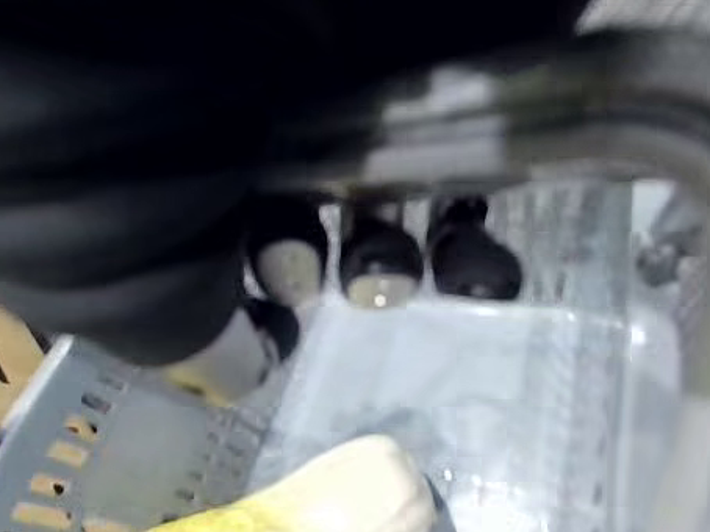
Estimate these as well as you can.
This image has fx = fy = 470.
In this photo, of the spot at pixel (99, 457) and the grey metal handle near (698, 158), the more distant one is the spot at pixel (99, 457).
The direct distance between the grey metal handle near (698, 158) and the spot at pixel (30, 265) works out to 0.08 meters.
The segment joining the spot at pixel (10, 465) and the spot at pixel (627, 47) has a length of 0.24 meters.
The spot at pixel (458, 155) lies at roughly 0.06 meters from the camera.
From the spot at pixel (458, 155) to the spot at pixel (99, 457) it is 0.23 meters.
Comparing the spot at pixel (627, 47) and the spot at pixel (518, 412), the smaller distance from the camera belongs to the spot at pixel (627, 47).
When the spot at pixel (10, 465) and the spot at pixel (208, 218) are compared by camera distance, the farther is the spot at pixel (10, 465).
